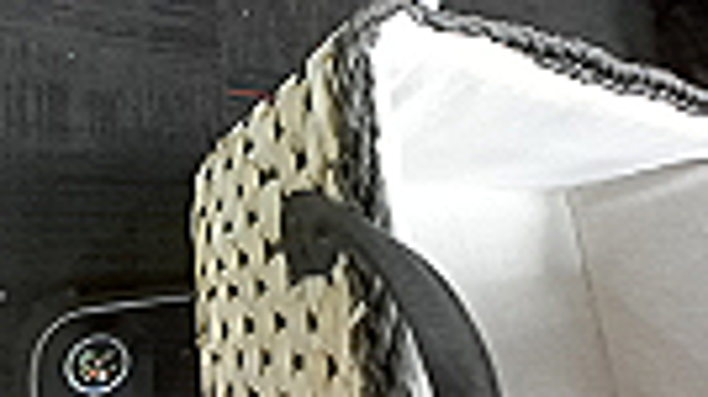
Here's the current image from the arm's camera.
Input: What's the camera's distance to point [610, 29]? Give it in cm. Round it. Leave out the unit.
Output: 158
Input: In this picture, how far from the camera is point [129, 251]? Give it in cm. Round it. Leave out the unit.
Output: 72
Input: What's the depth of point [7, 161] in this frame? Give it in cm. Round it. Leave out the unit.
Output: 67
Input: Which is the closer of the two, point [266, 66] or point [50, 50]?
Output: point [50, 50]
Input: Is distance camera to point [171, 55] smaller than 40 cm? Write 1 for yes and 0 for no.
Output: 0
